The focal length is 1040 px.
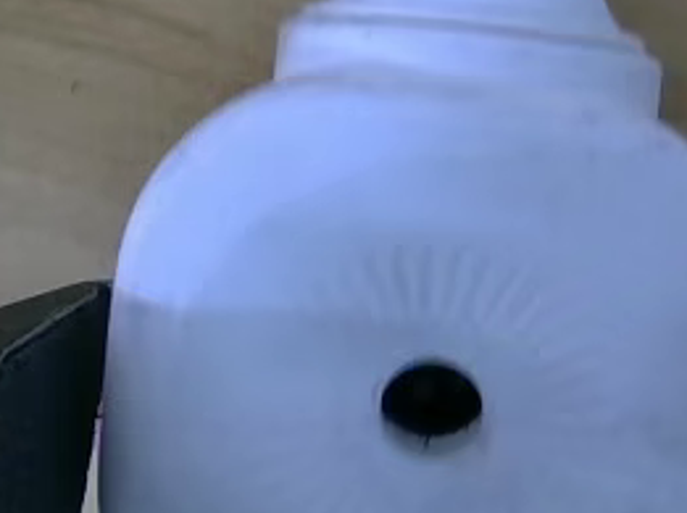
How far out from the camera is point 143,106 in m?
0.114

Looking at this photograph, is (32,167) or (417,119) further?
(32,167)

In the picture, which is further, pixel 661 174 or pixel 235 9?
pixel 235 9

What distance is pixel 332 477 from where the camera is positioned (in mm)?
85

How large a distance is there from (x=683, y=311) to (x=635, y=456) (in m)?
0.013

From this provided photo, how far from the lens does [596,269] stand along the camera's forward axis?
8.1 centimetres

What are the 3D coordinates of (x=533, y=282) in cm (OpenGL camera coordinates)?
(1.5, -0.2, -8.2)

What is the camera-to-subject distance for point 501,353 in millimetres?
84

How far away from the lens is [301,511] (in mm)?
84

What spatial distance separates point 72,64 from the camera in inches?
4.50

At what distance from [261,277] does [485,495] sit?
0.085 feet

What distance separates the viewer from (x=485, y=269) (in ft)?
0.271

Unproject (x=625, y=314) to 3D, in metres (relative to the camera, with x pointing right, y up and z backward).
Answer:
(0.023, -0.005, -0.082)

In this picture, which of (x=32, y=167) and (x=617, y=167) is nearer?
(x=617, y=167)

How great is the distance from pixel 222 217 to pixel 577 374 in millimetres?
32

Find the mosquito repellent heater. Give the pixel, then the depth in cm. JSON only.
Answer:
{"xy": [435, 427], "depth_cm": 8.8}

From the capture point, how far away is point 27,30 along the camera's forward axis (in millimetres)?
114
